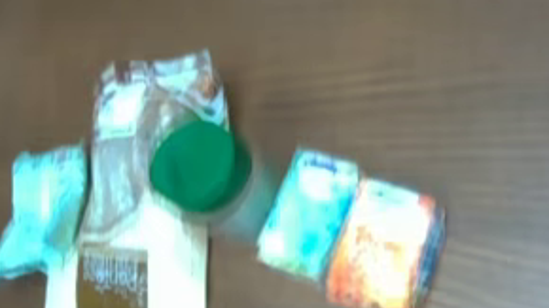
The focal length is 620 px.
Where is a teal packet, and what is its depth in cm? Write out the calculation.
Pixel: (296, 240)
Edge pixels: (286, 270), (329, 157)
Apparent span = sqrt((329 - 286)**2 + (270 - 157)**2) = 121 px
Real span ~ 8.0 cm
Depth = focal length * real span / apparent span = 620 * 8.0 / 121 = 41.0 cm
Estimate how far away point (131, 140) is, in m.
0.500
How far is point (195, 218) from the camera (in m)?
0.398
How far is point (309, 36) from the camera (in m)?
0.496
